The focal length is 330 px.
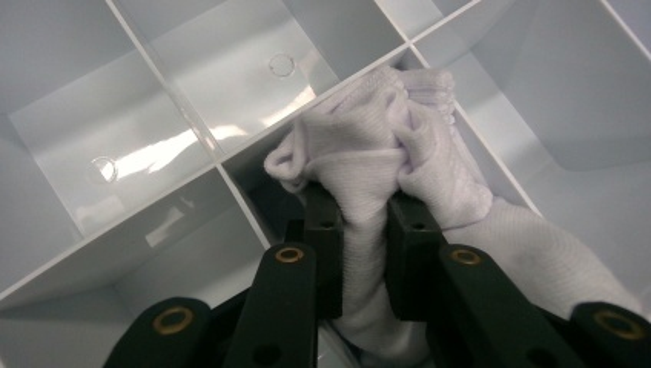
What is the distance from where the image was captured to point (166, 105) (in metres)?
0.233

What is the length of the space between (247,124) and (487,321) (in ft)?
0.671

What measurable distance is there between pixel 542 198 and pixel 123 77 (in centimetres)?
31.4

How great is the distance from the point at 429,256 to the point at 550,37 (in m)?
0.202

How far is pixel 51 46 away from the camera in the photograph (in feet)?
0.644

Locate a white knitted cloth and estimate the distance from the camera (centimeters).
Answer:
(384, 161), 9.2 centimeters

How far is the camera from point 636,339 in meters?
0.055

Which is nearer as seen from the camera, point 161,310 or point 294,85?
point 161,310

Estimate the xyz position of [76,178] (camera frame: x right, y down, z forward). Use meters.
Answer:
(-0.164, -0.004, 0.217)

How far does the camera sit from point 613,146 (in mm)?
212

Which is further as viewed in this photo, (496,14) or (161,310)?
(496,14)

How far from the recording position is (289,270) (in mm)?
68

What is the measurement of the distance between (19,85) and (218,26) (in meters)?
0.129

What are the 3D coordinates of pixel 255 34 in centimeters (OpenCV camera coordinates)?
(-5.1, -10.9, 24.2)

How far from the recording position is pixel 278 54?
24.2cm

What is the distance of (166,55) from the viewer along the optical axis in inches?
9.14

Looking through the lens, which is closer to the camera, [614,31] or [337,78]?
[614,31]

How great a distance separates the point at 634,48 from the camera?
0.176 m
